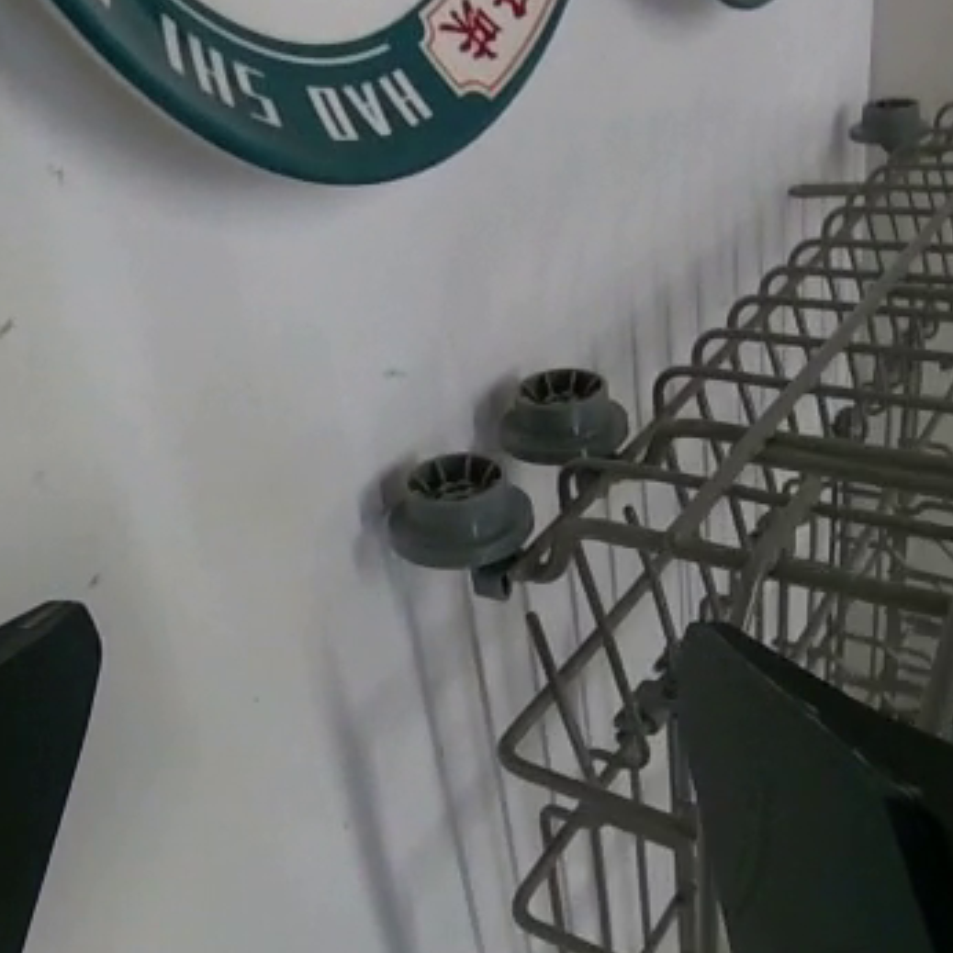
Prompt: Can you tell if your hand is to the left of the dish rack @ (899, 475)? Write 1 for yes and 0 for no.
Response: 1

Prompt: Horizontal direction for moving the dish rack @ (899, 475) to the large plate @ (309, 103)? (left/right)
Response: left

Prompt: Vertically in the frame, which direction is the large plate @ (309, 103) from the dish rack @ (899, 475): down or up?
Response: up

